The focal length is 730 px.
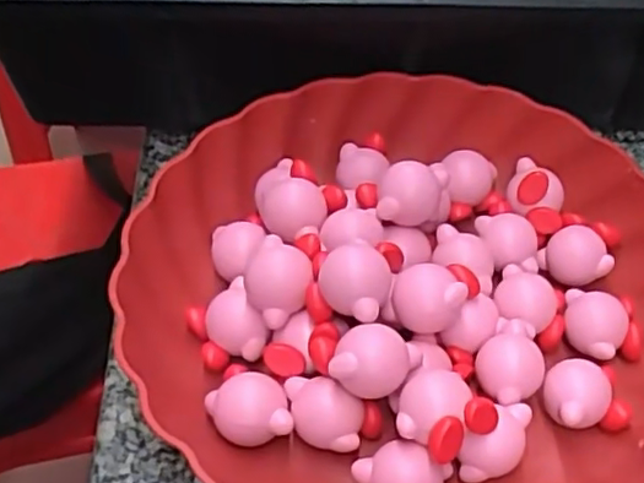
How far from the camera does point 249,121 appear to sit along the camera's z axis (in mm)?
363

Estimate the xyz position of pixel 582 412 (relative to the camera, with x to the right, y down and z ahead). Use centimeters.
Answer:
(10.7, 7.0, 28.3)

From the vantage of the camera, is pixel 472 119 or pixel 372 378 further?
pixel 472 119

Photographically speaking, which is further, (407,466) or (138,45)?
(138,45)

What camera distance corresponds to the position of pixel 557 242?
0.347 meters

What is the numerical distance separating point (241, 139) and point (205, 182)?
0.089ft

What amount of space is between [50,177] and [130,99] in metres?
0.376

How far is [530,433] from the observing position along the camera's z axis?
11.77 inches

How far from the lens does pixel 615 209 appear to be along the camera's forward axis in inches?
13.70

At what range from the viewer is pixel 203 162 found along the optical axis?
0.355 metres

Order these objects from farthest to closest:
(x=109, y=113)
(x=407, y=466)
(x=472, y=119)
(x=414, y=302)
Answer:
(x=109, y=113) > (x=472, y=119) > (x=414, y=302) > (x=407, y=466)

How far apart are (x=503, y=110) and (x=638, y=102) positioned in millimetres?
100

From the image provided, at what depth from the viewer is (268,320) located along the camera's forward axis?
0.993 feet

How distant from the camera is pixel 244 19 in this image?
1.169ft

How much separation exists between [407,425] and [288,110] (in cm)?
17.6

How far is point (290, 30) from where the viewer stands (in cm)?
36.5

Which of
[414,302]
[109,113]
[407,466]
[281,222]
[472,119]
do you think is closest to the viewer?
[407,466]

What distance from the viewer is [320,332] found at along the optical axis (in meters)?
0.294

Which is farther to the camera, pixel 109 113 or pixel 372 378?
pixel 109 113

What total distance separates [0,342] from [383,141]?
0.372 m

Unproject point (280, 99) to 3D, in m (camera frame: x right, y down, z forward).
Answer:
(-0.018, -0.067, 0.370)

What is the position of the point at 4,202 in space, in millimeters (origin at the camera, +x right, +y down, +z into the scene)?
(-296, -32, 749)

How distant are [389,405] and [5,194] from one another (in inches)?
22.52
